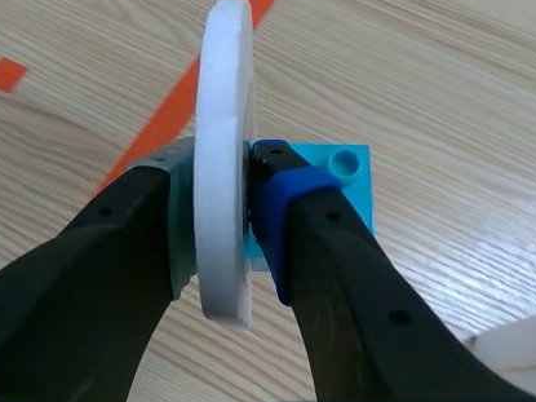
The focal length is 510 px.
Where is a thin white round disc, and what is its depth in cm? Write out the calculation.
Location: (226, 126)
Endpoints: (194, 163), (245, 164)
Size in pixels = sqrt((245 - 194)^2 + (164 - 163)^2) = 51 px
Actual size ≈ 1.0 cm
Distance from the camera = focal length * actual size / size in pixels = 510 * 1.0 / 51 = 10.0 cm
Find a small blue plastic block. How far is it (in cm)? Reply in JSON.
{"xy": [346, 163], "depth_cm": 13.6}
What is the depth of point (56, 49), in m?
0.308
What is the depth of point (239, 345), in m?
0.238
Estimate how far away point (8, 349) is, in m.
0.060
